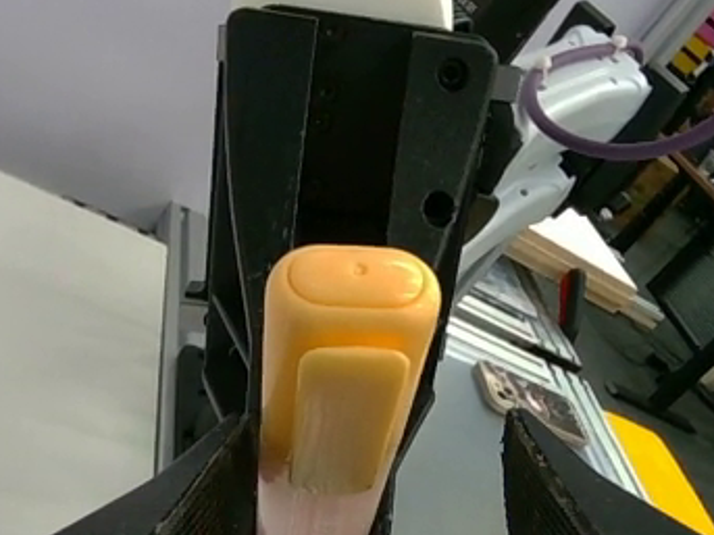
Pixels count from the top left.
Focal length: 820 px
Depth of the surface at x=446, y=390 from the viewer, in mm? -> The camera is 820 millimetres from the surface at x=446, y=390.
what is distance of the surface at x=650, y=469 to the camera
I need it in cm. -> 196.4 centimetres, roughly.
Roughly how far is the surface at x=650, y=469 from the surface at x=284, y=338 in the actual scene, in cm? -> They're about 206.0 centimetres apart.
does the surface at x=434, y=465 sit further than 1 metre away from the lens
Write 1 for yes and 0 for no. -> 0
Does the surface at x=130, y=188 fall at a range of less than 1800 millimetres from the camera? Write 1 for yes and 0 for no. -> 1
